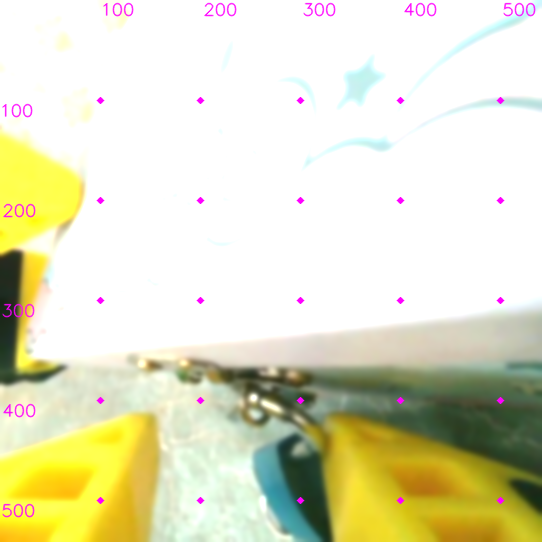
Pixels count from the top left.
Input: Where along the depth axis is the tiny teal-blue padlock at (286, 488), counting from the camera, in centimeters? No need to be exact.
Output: Roughly 10 cm from the viewpoint.
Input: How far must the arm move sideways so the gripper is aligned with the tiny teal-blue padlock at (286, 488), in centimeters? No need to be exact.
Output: Roughly 1 cm to the right for the tiny teal-blue padlock at (286, 488).
